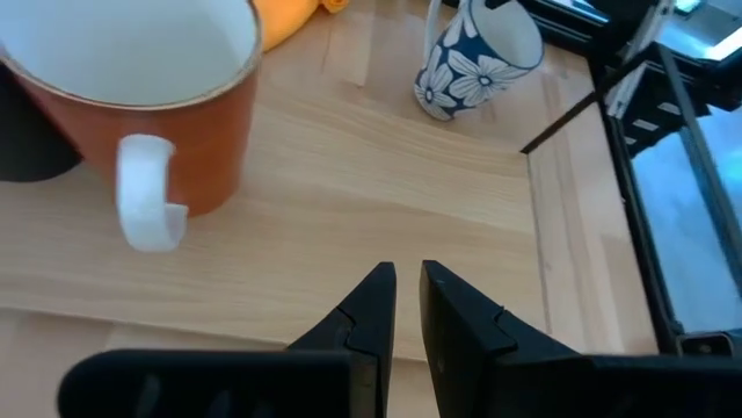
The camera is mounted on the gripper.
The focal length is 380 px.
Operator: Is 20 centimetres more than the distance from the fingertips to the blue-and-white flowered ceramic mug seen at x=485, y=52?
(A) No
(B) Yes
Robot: (A)
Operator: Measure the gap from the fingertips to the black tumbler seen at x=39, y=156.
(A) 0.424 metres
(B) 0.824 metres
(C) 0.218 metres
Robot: (C)
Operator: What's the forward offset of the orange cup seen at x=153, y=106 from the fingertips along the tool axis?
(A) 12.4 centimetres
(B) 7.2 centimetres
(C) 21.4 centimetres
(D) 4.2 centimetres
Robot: (D)
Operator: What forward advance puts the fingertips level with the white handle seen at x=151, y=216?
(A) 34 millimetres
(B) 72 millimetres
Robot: (A)
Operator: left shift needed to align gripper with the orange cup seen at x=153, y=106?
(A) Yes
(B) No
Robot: (A)
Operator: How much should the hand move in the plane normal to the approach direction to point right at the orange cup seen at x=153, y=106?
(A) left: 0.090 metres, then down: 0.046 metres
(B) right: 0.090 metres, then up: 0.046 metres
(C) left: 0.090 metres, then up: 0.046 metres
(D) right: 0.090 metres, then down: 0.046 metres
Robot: (C)
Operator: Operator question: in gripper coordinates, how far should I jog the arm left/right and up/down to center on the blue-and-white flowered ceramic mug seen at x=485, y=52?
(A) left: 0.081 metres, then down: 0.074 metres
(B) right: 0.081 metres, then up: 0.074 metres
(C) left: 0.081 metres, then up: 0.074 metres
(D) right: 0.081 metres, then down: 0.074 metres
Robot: (B)
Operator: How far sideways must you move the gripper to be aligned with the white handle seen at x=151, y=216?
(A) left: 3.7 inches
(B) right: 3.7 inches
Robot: (A)
